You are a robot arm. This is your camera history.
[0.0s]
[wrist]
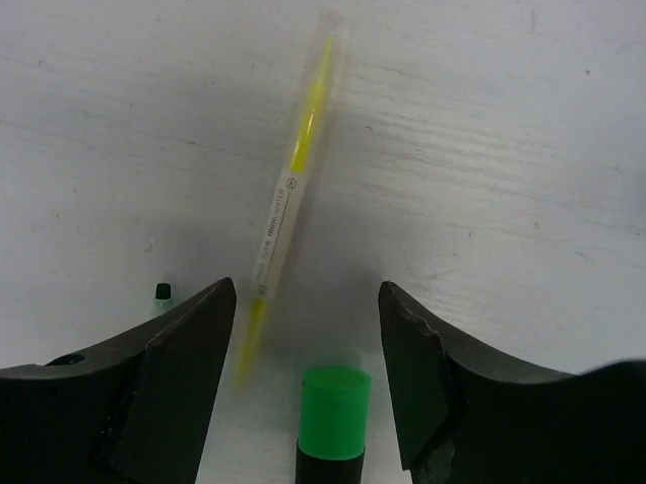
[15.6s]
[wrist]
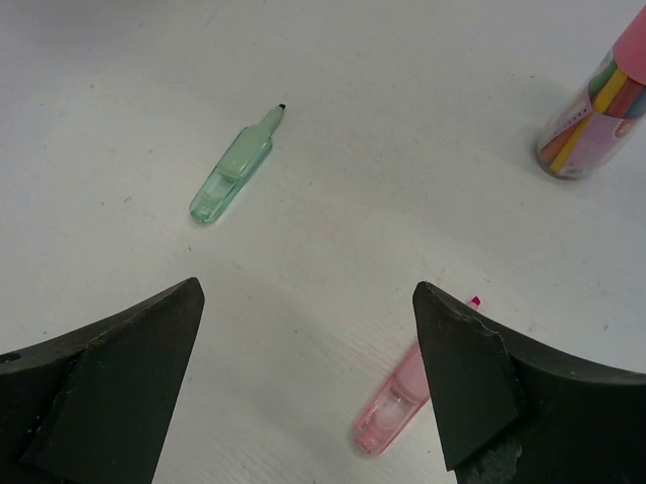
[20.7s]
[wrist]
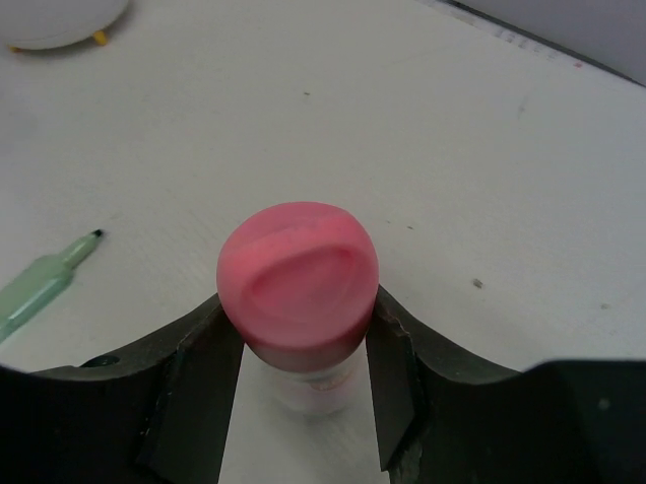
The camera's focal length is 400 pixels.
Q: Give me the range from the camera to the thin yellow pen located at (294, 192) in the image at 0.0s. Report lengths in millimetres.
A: The estimated depth of the thin yellow pen located at (294, 192) in the image at 0.0s from the camera is 146 millimeters.
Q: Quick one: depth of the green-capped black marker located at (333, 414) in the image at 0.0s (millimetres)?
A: The camera sees the green-capped black marker located at (333, 414) in the image at 0.0s at a depth of 148 millimeters.
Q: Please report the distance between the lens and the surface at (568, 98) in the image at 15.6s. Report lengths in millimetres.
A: The surface at (568, 98) in the image at 15.6s is at a depth of 326 millimeters.
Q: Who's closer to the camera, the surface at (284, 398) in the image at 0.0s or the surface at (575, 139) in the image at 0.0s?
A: The surface at (284, 398) in the image at 0.0s and the surface at (575, 139) in the image at 0.0s differ in depth, and the closer of them is the surface at (575, 139) in the image at 0.0s.
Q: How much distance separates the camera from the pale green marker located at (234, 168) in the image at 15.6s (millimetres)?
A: The scene depth at the pale green marker located at (234, 168) in the image at 15.6s is 293 millimeters.
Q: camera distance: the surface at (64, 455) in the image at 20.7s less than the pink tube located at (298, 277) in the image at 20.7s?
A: yes
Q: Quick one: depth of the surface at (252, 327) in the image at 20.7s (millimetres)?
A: The camera's distance to the surface at (252, 327) in the image at 20.7s comes out to 91 millimeters.
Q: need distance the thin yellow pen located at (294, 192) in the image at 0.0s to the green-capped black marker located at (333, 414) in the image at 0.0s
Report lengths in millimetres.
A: The distance separating the thin yellow pen located at (294, 192) in the image at 0.0s and the green-capped black marker located at (333, 414) in the image at 0.0s is roughly 84 millimeters.
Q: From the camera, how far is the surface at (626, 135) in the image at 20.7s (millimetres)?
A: The surface at (626, 135) in the image at 20.7s appears at a camera distance of 297 millimeters.
